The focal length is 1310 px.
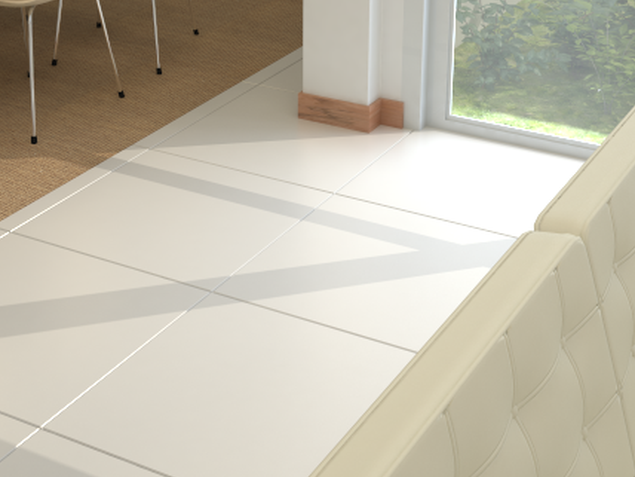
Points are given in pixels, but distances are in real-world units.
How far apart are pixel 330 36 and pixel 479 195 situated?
31.7 inches

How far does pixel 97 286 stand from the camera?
3.58 meters

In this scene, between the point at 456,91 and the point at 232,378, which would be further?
the point at 456,91

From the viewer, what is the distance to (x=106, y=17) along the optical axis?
18.7ft

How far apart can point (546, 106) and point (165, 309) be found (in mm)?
1580

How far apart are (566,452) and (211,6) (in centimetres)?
437

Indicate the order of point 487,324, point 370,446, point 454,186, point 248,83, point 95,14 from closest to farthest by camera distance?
point 370,446 < point 487,324 < point 454,186 < point 248,83 < point 95,14

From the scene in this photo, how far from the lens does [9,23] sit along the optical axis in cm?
562

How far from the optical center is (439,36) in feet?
14.5

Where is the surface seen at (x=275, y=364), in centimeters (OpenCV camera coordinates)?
(-10, 30, 325)

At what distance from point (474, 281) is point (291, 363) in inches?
25.0

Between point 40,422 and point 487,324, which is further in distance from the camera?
point 40,422

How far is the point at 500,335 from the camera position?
1.61 metres

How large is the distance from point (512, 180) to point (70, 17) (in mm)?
2399

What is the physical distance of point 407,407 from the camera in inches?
58.2

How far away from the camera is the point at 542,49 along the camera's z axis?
14.0ft

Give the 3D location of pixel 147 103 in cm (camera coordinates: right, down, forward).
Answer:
(-62, -49, 479)

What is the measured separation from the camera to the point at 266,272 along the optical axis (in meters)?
3.65

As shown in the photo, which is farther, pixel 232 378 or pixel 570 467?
pixel 232 378

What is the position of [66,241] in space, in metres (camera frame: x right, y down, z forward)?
(-0.72, 0.01, 3.81)

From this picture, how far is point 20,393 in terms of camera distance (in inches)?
123

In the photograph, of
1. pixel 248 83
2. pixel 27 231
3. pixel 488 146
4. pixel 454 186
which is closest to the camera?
pixel 27 231

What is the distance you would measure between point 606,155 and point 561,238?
0.32 m
